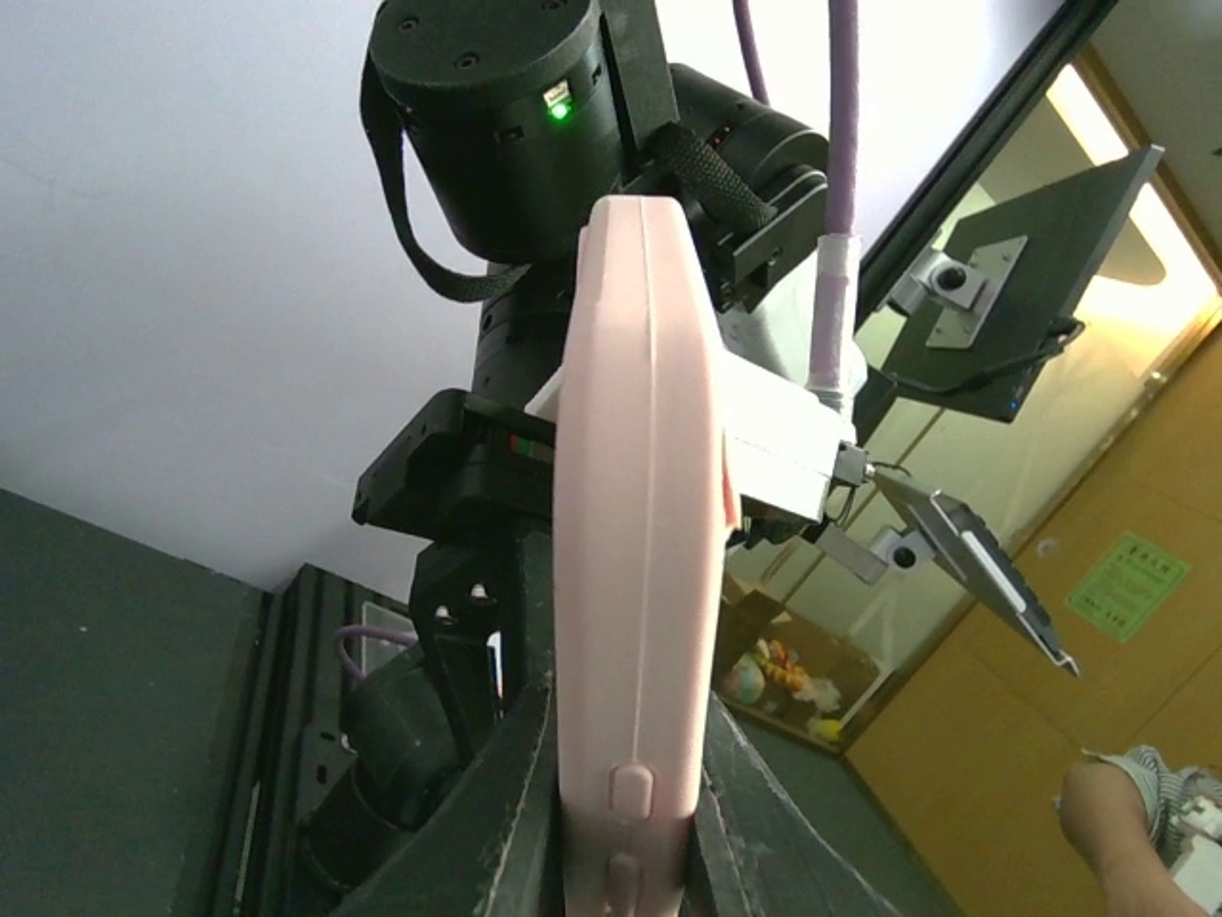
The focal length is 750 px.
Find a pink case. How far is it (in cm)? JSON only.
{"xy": [646, 501], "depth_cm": 6.0}
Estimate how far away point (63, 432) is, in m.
0.566
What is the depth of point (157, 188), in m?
0.528
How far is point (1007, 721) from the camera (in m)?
2.929
